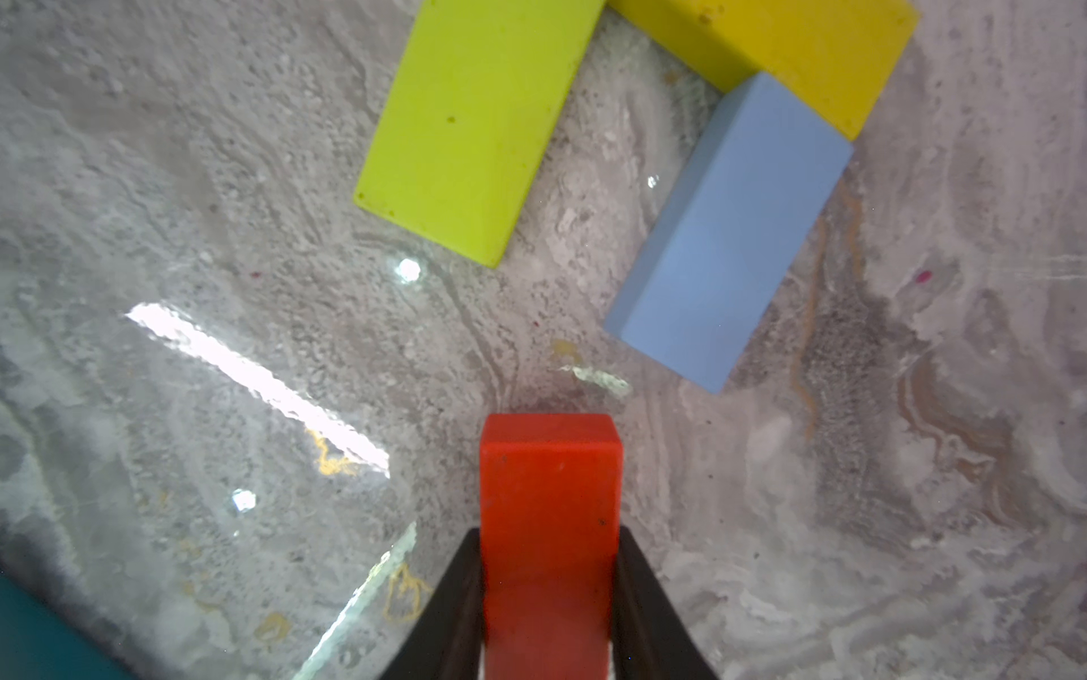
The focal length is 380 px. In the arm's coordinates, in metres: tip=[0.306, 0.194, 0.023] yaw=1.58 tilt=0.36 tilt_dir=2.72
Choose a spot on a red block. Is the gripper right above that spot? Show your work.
Red block: pixel (550, 470)
Spot straight below the gripper: (546, 551)
Offset right in the picture ≈ -0.002 m
Offset up in the picture ≈ 0.028 m
Picture right, in the arm's axes = (cos(yaw), sin(yaw)) = (cos(1.58), sin(1.58)) = (-0.009, 1.000)
Picture up, in the arm's axes = (-sin(yaw), cos(yaw)) = (-1.000, -0.009)
Move = offset right × picture right + offset up × picture up = -0.002 × (-0.009, 1.000) + 0.028 × (-1.000, -0.009) = (-0.028, -0.002) m
Target = tip + move = (0.306, 0.194) + (-0.028, -0.002) = (0.278, 0.192) m
Length of the move = √((-0.028)² + (-0.002)²) = 0.028 m
Lined up (within 0.02 m)? 0.028 ≥ 0.02, so no
